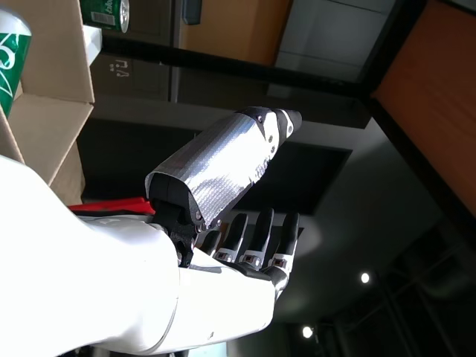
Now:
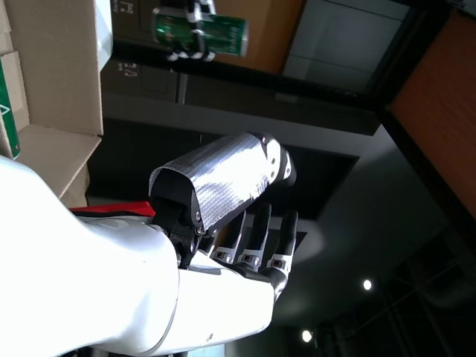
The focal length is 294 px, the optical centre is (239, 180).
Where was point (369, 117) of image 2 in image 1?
[360, 111]
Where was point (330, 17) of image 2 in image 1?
[318, 12]
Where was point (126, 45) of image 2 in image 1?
[116, 40]
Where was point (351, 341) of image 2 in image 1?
[351, 335]
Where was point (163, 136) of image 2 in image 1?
[158, 136]
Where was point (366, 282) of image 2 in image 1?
[363, 275]
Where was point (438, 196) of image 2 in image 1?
[422, 175]
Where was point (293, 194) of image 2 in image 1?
[288, 190]
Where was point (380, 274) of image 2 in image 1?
[378, 267]
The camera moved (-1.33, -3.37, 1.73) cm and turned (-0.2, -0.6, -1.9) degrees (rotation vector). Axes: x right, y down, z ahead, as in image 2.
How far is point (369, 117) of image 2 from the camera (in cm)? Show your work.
Same point in image 1: (360, 111)
Lens distortion: small
With the camera's turn undone = (360, 111) rotated by (0.2, 0.6, 1.9) degrees = (366, 114)
Shift in x = 366 − 369 = -3 px, too small to triangulate
Depth ≈ 255.2 cm
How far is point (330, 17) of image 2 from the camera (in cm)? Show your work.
Same point in image 1: (318, 12)
Lens distortion: small
With the camera's turn undone = (318, 12) rotated by (0.2, 0.6, 1.9) degrees = (327, 13)
Shift in y = 13 − 17 = -4 px, too small to triangulate
Depth ≈ 201.9 cm
